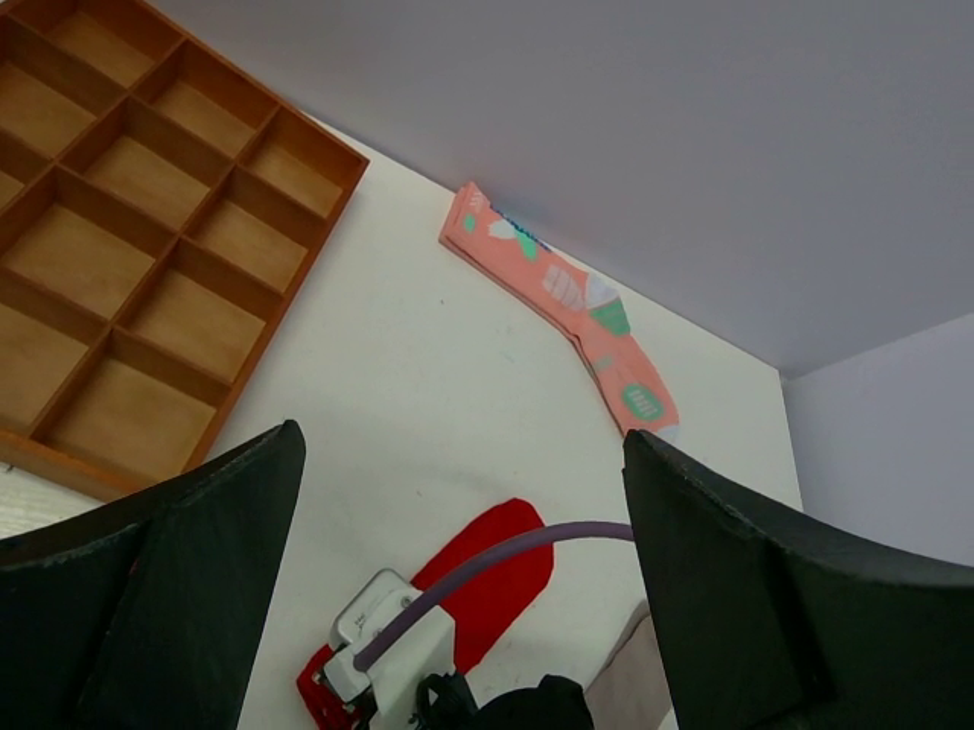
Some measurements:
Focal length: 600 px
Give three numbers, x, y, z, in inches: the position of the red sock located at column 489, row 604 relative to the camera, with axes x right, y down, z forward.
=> (0.1, 7.8, 19.6)
